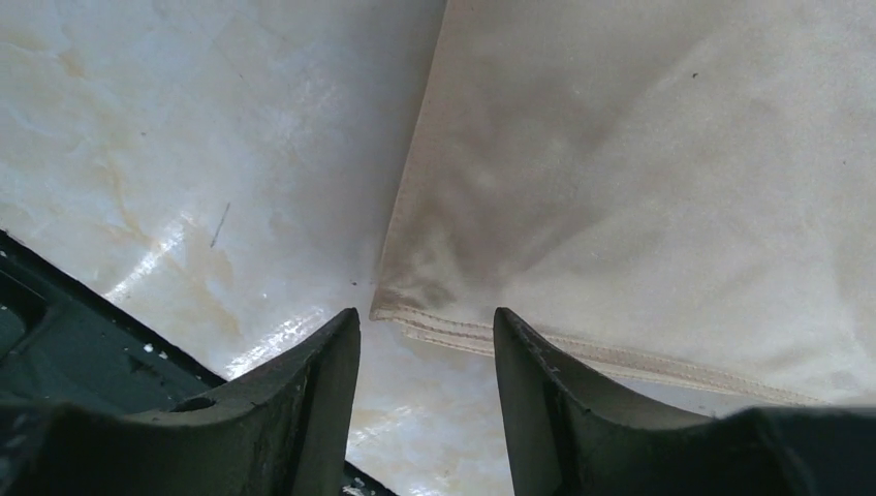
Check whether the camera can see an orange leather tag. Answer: no
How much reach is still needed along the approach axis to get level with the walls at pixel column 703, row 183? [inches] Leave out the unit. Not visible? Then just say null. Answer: null
